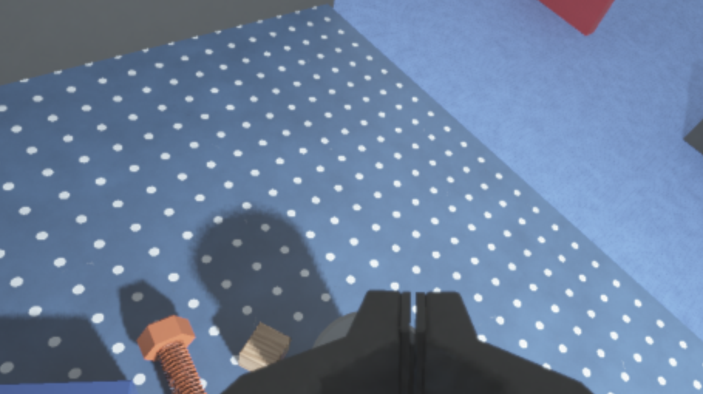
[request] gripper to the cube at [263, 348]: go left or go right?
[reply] Left
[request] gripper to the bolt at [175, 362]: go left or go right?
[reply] Left
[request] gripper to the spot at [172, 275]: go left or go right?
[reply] Left
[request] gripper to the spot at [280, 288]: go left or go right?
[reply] Left
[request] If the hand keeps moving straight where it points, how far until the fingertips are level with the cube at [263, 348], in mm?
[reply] About 240 millimeters
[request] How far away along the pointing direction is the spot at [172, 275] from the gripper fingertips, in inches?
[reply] About 11.5 inches
